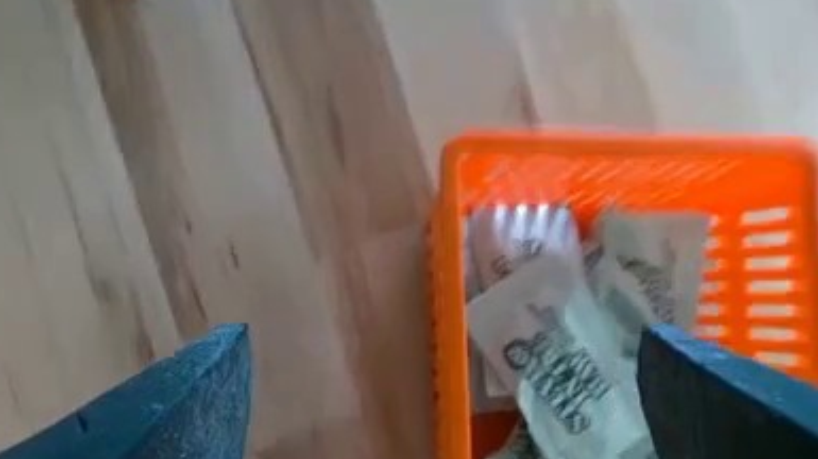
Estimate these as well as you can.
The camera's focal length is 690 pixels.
If you swept your gaze across the photo from one side edge to the other, which edge, left or right, should you start from to reach the orange basket seen at 734,177 as late as possible? Format: JSON
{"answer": "left"}
In a left-to-right scan of the image, is the pale sachet seen at 544,336 met after or before the midpoint? Format: JSON
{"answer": "after"}
If the image were mirrored left to right before planning, on which side, left or right, would the pale sachet seen at 544,336 appear? Format: JSON
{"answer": "left"}
